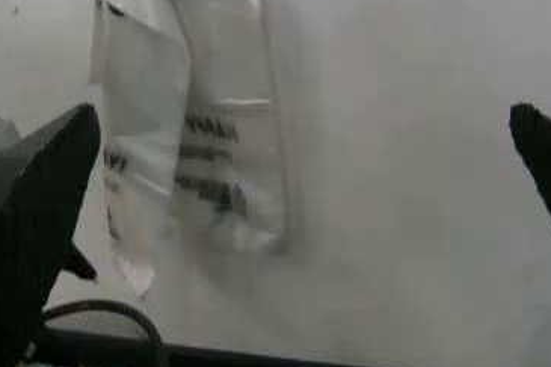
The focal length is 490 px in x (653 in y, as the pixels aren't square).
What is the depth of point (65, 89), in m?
0.638
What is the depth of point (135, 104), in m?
0.531
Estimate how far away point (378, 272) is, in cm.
53.7
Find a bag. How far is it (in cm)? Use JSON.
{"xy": [181, 55], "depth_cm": 51.1}
